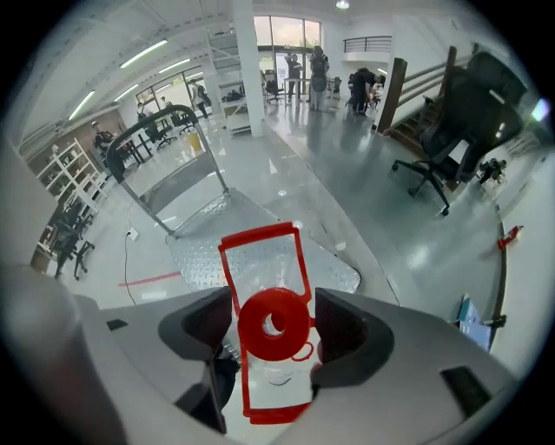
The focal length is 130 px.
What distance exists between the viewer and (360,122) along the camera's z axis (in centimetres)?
187.5

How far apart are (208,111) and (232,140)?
162.98 inches

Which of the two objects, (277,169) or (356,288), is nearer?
(356,288)

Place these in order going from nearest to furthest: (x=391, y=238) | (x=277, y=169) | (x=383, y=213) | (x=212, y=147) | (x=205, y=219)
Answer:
1. (x=391, y=238)
2. (x=383, y=213)
3. (x=205, y=219)
4. (x=277, y=169)
5. (x=212, y=147)

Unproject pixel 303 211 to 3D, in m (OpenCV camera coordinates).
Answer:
(0.215, -0.090, 1.069)

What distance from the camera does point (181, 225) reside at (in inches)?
30.16

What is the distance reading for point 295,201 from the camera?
114.1 centimetres

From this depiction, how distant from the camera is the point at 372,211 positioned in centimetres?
67.2

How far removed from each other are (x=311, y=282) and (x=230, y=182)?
4.137 ft

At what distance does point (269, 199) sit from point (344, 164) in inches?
27.72

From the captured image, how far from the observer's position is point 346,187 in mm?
792

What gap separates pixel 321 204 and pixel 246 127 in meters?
2.19

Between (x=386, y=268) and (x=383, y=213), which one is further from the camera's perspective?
(x=383, y=213)

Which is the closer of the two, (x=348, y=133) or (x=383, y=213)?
(x=383, y=213)

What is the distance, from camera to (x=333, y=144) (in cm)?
119.2

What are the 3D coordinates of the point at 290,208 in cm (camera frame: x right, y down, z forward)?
(11.0, -12.1, 109.8)

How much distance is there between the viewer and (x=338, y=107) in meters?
2.71

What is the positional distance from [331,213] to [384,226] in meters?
0.32

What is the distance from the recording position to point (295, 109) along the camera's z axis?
2446 millimetres

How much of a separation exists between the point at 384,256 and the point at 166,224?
1.66 m

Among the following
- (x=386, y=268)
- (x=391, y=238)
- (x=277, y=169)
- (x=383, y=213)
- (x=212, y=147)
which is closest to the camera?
(x=386, y=268)

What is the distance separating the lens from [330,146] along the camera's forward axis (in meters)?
1.16

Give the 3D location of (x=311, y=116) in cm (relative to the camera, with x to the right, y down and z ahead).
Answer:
(62.7, -196.8, 200.8)
